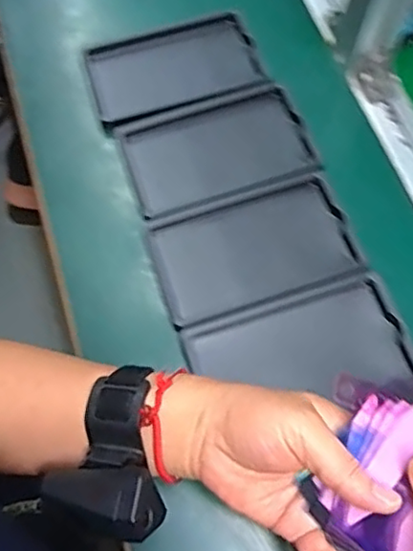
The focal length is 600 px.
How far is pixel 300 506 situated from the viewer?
0.349 metres

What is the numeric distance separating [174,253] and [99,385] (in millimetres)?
148

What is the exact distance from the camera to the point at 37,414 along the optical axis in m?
0.368

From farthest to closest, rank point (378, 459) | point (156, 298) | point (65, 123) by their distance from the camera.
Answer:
point (65, 123), point (156, 298), point (378, 459)

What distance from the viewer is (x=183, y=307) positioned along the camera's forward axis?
0.465 meters

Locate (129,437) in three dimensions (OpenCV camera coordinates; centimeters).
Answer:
(-4.6, 9.4, 35.9)

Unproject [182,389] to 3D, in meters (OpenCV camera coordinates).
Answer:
(-0.015, 0.066, 0.359)

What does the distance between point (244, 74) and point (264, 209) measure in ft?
0.442

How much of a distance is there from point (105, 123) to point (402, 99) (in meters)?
0.267

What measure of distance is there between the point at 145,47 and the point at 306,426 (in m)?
0.388

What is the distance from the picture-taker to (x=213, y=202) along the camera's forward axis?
49.8 cm

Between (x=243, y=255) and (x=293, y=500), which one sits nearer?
(x=293, y=500)

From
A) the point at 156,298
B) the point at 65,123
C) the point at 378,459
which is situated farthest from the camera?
the point at 65,123

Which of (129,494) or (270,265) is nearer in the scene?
(129,494)

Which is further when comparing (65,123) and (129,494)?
(65,123)

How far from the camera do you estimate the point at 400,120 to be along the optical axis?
0.546 m

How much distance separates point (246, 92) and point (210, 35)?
0.074 m

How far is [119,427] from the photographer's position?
13.99 inches

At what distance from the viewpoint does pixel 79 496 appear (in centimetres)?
33.9

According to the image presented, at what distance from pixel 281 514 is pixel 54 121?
0.365 meters

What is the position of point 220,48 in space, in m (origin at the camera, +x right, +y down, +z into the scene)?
(0.013, -0.211, 0.551)

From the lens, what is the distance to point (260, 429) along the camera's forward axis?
0.325 metres

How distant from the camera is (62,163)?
51.4 centimetres
